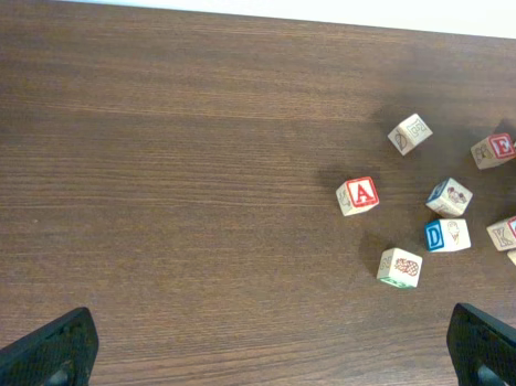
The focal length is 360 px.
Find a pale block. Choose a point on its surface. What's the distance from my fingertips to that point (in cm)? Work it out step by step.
Where the fingertips would meet: pixel (271, 326), depth ≈ 9.5 cm
Pale block: pixel (400, 264), depth ≈ 35.3 cm
Forward = object depth - fingertip depth = 35.3 - 9.5 = 25.8 cm
Right of the fingertips ≈ 12.5 cm
Down from the fingertips ≈ 3.0 cm
Total distance = √(forward² + right² + down²) = √(25.8² + 12.5² + 3.0²) = 28.8 cm
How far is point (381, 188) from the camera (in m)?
0.411
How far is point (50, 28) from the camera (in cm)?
40.5
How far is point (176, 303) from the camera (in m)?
0.337
